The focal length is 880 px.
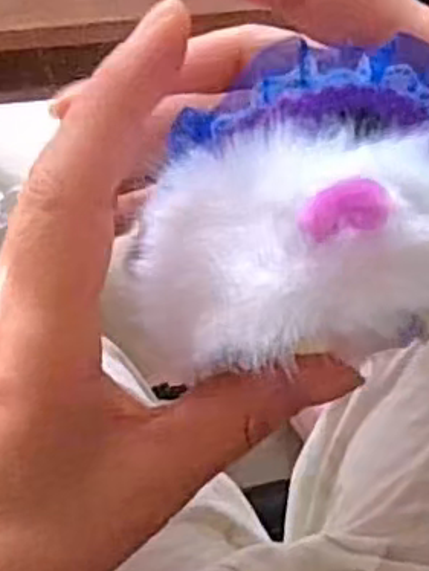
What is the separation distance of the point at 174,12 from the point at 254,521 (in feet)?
1.369

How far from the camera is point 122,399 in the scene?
0.663 feet

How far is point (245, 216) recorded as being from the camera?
185 mm

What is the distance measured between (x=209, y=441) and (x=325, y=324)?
0.050m

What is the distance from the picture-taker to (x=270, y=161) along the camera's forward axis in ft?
0.612

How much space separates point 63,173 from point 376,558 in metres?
0.352

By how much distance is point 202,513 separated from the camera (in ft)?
1.667

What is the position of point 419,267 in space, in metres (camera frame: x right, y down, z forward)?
(0.042, -0.004, 0.180)

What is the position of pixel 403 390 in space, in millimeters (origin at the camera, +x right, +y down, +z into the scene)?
(110, 61, 508)

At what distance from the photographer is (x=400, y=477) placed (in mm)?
476

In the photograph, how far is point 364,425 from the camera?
1.706 feet

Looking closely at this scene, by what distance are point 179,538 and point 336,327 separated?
347 mm

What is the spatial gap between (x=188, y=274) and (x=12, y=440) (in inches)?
2.07

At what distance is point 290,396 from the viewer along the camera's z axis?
212mm

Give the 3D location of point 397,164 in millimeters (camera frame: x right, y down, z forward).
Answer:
(38, -25, 183)

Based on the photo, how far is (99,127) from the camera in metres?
0.181

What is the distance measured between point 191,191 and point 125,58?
0.032 m

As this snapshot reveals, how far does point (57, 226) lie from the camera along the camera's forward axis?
183 millimetres
